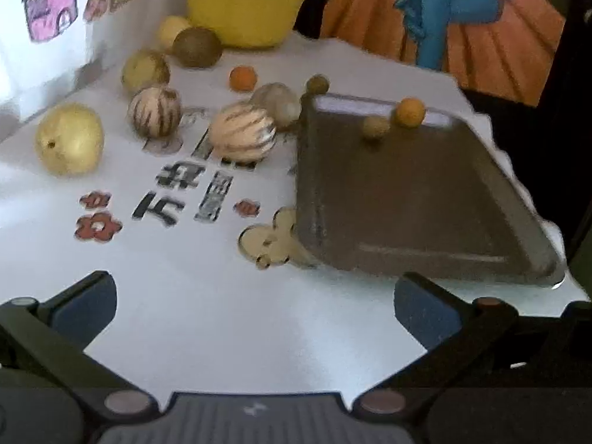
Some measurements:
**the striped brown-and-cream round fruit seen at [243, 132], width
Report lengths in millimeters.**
53 millimeters

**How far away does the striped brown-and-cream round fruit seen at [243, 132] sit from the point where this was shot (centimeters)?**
33.6 centimeters

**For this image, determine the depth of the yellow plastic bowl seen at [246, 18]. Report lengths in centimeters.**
59.6 centimeters

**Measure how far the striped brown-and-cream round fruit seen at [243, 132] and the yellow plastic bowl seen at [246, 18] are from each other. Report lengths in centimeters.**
32.0 centimeters

